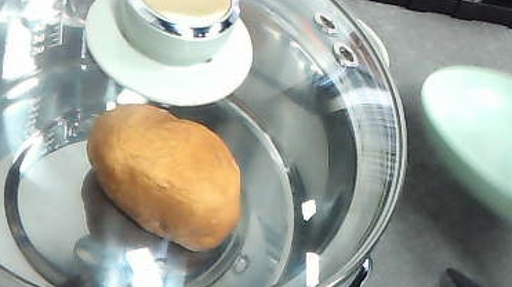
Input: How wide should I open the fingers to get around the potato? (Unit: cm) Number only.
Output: 6.1
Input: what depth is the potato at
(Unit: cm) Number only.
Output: 31.2
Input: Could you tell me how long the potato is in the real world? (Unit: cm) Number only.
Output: 8.9
